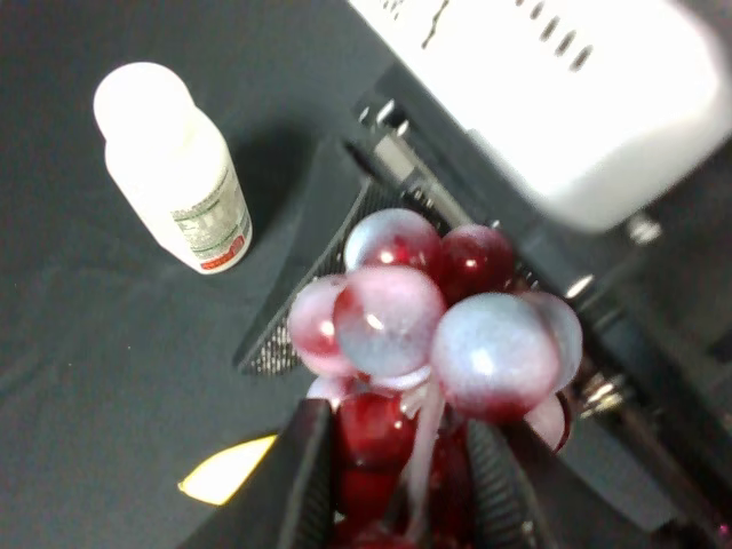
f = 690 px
Query: Judging from the image, how far is the point at <256, 444> from the point at <100, 199> (inches)?
Result: 7.4 inches
Query: Find the depth of the point at <100, 199>. Answer in inches.
Result: 17.4 inches
Query: Checking: how far is the point at <256, 444> from my camera right now (inches)?
Result: 14.7 inches
Query: how far away is the point at <42, 92> from the camera in this shot
Answer in inches.
Result: 18.4 inches
